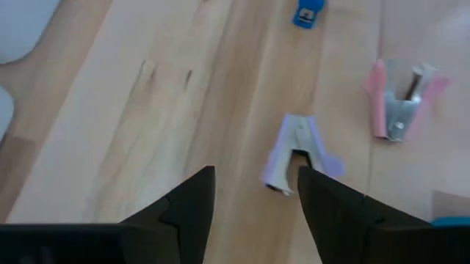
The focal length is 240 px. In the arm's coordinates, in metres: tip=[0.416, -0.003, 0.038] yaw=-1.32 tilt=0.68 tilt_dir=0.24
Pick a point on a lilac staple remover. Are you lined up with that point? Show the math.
Lilac staple remover: at (298, 147)
Going straight down, the gripper lands at: (251, 187)
Error right in the picture ≈ 0.030 m
Error up in the picture ≈ 0.023 m
Picture right, in the arm's axes = (cos(yaw), sin(yaw)) = (cos(-1.32), sin(-1.32)) = (0.248, -0.969)
Picture up, in the arm's axes = (-sin(yaw), cos(yaw)) = (0.969, 0.248)
Move = error right × picture right + error up × picture up = 0.030 × (0.248, -0.969) + 0.023 × (0.969, 0.248) = (0.030, -0.023) m
Target = tip + move = (0.416, -0.003) + (0.030, -0.023) = (0.446, -0.026) m
Length of the move = √(0.030² + (-0.023)²) = 0.038 m
Lined up (within 0.02 m)? 0.038 ≥ 0.02, so no
